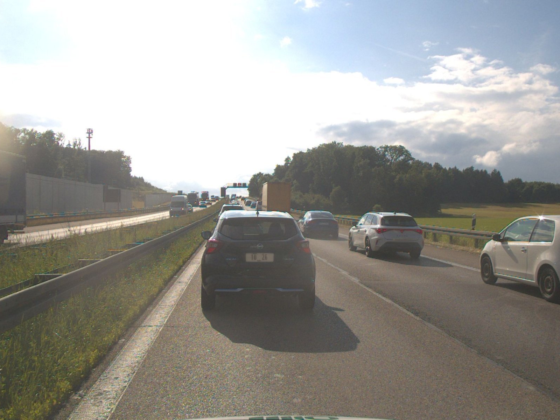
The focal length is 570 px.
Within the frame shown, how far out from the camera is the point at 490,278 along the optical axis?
1237 centimetres

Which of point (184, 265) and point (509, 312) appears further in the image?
point (184, 265)

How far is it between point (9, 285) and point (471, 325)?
5.91 meters

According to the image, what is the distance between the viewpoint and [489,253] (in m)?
12.5

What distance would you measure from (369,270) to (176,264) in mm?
4852

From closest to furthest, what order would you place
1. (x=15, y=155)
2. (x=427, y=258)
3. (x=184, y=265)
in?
(x=184, y=265) < (x=427, y=258) < (x=15, y=155)

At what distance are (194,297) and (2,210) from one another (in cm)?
1823

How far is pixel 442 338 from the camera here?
6897mm

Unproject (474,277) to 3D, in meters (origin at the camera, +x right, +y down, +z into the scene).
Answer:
(4.55, 1.51, 13.37)

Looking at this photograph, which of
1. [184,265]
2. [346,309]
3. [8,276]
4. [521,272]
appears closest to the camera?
[8,276]

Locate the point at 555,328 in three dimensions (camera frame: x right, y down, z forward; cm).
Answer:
(361, 149, 753)

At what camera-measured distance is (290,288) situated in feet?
26.9

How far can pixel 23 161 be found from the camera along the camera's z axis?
89.1 ft

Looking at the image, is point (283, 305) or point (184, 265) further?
point (184, 265)

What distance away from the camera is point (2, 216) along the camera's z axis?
2442 centimetres

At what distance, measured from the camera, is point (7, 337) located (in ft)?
16.5

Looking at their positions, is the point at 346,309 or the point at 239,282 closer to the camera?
the point at 239,282

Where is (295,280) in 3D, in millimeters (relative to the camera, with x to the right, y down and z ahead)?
(215, 963, 8080)

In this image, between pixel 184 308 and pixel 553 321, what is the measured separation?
5.34 metres

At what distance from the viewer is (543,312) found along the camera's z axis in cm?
885

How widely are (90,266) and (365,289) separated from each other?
17.2ft

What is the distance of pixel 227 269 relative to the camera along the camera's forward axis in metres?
8.32

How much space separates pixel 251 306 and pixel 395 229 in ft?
33.4
